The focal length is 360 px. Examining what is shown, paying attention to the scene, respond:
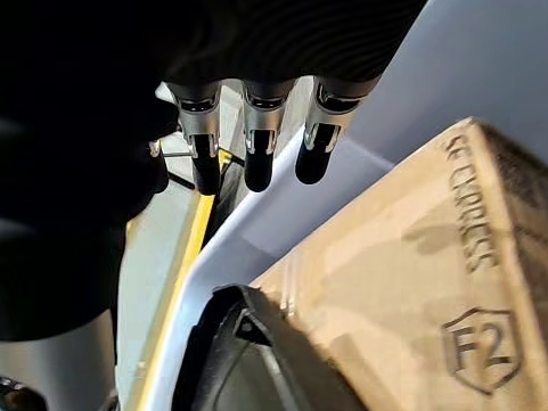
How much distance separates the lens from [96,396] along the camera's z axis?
0.236ft

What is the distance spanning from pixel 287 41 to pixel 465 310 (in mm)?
87

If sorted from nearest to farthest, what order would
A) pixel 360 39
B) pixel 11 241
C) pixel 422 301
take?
1. pixel 11 241
2. pixel 360 39
3. pixel 422 301

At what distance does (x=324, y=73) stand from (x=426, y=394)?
0.09 meters

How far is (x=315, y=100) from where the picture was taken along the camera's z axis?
0.13 m

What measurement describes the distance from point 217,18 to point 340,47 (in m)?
0.03

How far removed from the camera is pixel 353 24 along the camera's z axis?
7.4 centimetres

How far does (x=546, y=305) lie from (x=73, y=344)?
0.12 m

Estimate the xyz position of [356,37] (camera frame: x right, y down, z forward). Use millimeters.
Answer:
(16, -33, 78)

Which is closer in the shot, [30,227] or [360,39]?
[30,227]

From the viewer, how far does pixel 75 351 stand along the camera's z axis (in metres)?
0.06

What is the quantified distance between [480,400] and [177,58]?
0.338 feet

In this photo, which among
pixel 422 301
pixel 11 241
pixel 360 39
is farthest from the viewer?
pixel 422 301

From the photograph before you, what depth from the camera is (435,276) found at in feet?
0.39

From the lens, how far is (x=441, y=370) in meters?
0.10

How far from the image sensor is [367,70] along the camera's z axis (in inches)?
3.52

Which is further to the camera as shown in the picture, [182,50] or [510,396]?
[510,396]

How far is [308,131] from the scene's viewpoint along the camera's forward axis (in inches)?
5.99

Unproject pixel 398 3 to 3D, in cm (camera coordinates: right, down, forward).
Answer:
(2.2, -3.6, 7.2)

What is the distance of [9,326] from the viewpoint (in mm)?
55

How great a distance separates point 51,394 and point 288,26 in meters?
0.09

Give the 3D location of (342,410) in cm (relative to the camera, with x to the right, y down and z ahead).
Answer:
(2.1, 6.2, 10.5)
